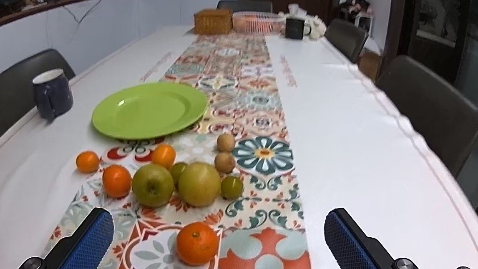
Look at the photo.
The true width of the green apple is 4.7 cm.
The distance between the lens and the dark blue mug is 45.2 cm.
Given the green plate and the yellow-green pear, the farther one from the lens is the green plate.
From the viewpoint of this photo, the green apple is 27.0 cm away.
